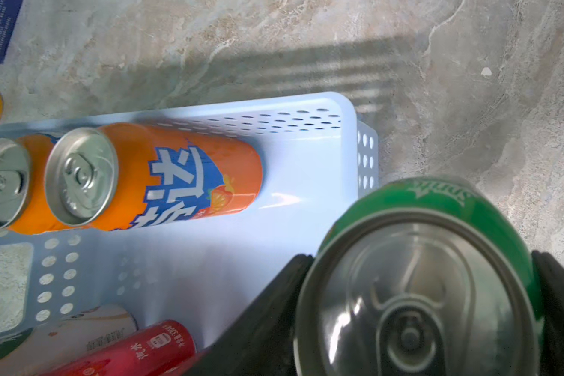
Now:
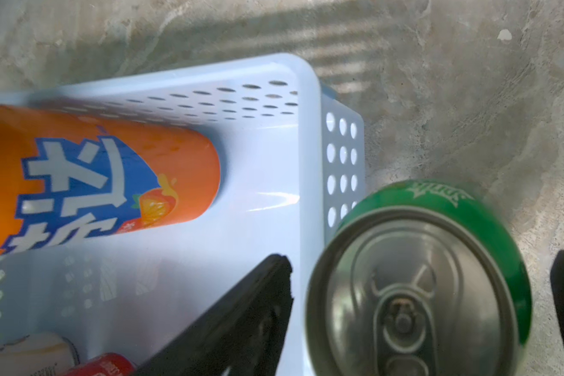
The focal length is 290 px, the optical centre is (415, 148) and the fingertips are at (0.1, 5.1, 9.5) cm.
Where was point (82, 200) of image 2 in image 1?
[179, 191]
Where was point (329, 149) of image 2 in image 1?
[358, 158]
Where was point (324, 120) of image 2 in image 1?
[357, 138]
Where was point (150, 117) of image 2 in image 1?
[214, 130]
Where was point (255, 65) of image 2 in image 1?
[310, 99]
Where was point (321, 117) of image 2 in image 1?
[354, 139]
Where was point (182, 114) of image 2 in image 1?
[239, 128]
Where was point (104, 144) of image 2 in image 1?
[191, 151]
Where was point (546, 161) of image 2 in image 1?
[516, 168]
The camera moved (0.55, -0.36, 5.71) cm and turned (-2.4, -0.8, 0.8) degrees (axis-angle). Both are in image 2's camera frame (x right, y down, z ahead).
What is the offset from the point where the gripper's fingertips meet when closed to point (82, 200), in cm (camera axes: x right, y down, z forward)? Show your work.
In image 1: (179, 191)
Lens distortion: small
With the camera's turn undone = (179, 191) rotated by (2.4, 0.8, -0.8) degrees = (187, 181)
Shift in x = 187 - 82 = 105 px
Pixels from centre = 187 - 415 = -228 px
Depth = (focal length * move right - pixels from centre * move ahead) / shift = (290 * 0.55 - (-228) * 5.71) / 105 = (159.5 - (-1301.88)) / 105 = 1461.38 / 105 = 13.9 cm
Right of the camera ≈ -16.1 cm
Down from the camera ≈ 2.4 cm
From the fingertips = (right, down, depth) - fingertips = (-16.1, 2.4, 13.9) - (0.1, 5.1, 9.5) = (-16.2, -2.7, 4.4) cm
Is that point where the fingertips would close? no
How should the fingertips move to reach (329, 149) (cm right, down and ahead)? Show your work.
In image 1: (358, 158)
Lens distortion: small
With the camera's turn undone = (358, 158) rotated by (2.4, 0.8, -0.8) degrees = (362, 147)
Shift in x = 362 - 329 = 33 px
Pixels from centre = 362 - 415 = -53 px
Depth = (focal length * move right - pixels from centre * move ahead) / shift = (290 * 0.55 - (-53) * 5.71) / 33 = (159.5 - (-302.63)) / 33 = 462.13 / 33 = 14.0 cm
Right of the camera = (x - centre x) * depth / focal length = (329 - 415) * 14.0 / 290 = -4.2 cm
Down from the camera = (y - centre y) * depth / focal length = (149 - 148) * 14.0 / 290 = 0.0 cm
From the fingertips = (right, down, depth) - fingertips = (-4.2, 0.0, 14.0) - (0.1, 5.1, 9.5) = (-4.3, -5.1, 4.5) cm
Is that point where the fingertips would close? no
